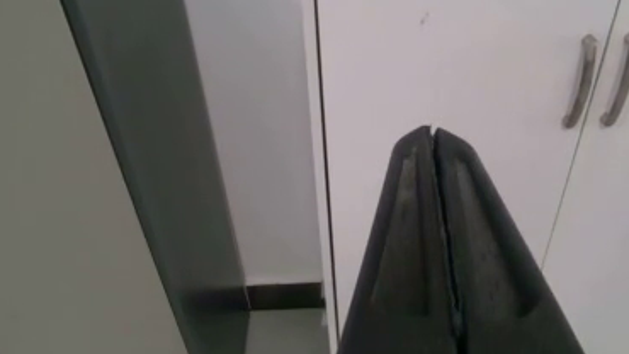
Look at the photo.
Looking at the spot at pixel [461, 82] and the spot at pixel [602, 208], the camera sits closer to the spot at pixel [461, 82].
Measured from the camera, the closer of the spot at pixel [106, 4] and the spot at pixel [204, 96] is the spot at pixel [106, 4].
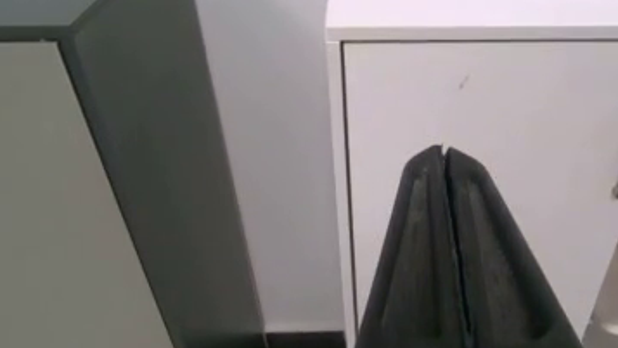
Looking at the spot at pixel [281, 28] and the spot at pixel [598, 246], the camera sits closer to the spot at pixel [598, 246].
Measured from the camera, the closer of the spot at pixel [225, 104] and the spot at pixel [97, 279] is the spot at pixel [97, 279].
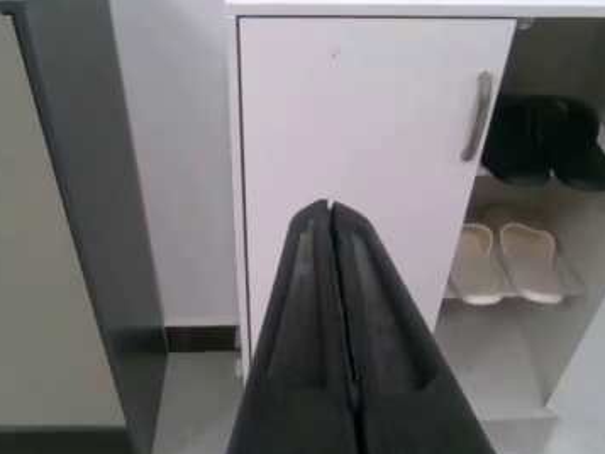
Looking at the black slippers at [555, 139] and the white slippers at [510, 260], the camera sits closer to the black slippers.
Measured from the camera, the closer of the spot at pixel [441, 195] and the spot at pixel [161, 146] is the spot at pixel [441, 195].
